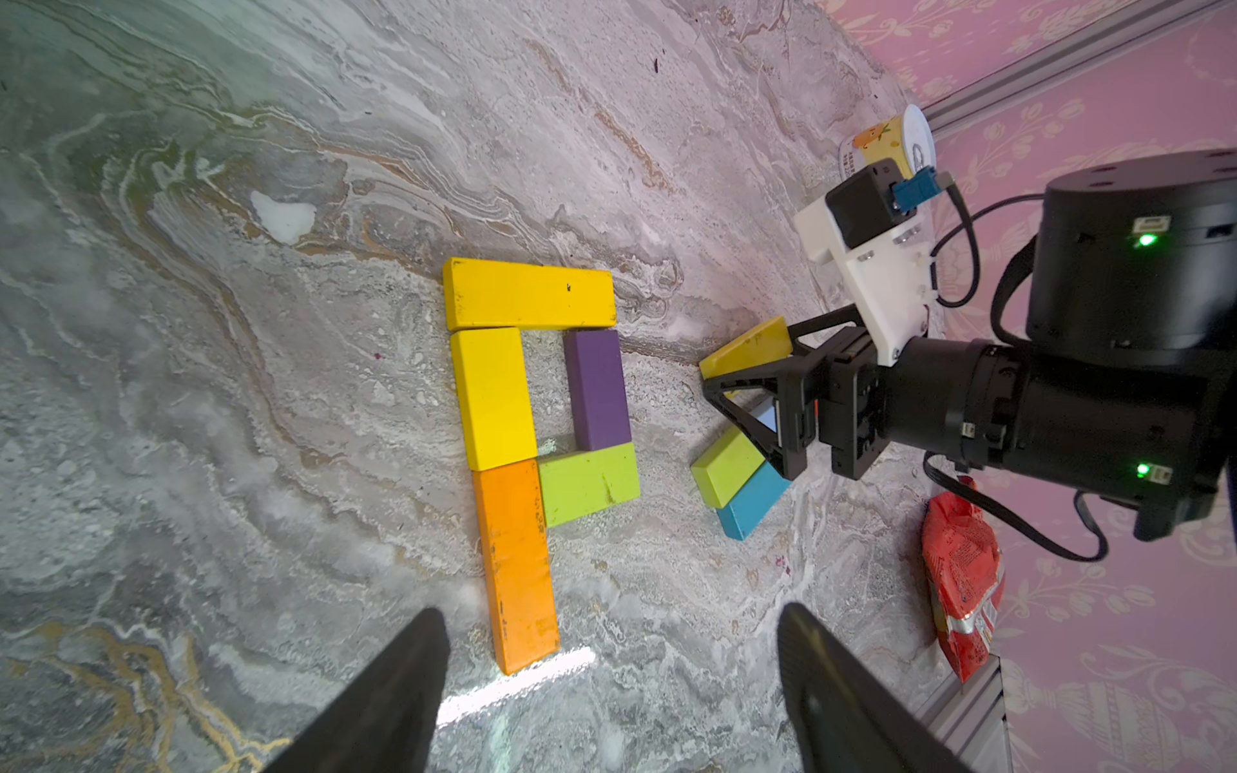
The camera is separated from the purple block at <594, 389> by 236 millimetres.
From the lens, the yellow block at <747, 348> is about 313 millimetres away.
The span of the purple block at <594, 389> from edge to edge is 31 millimetres.
